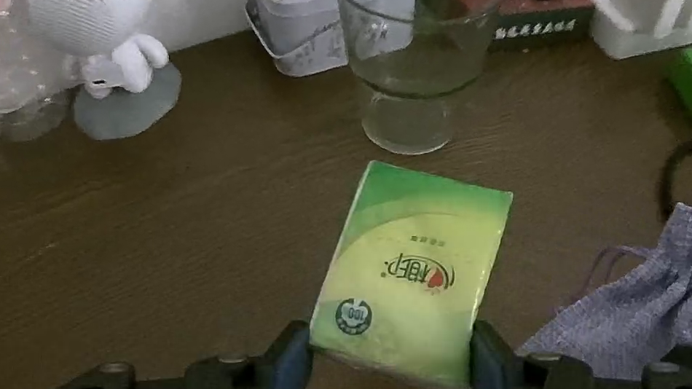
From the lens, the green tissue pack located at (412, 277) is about 16 centimeters away.
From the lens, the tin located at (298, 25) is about 33 centimeters away.
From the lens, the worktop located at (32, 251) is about 28 centimeters away.
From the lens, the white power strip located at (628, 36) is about 38 centimeters away.
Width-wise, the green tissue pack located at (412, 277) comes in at 4 centimeters.
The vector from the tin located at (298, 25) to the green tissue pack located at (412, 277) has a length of 23 centimeters.
